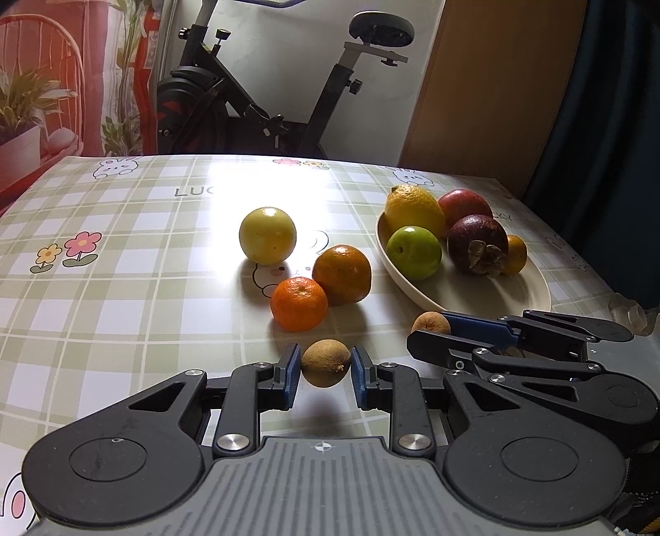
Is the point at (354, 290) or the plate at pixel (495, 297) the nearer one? the point at (354, 290)
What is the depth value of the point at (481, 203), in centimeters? 28.8 cm
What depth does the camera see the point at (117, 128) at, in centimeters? 68.2 cm
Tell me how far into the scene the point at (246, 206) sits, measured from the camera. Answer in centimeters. 31.0 cm
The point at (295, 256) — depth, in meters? 0.263 m
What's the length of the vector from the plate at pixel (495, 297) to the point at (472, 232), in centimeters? 7.1 cm
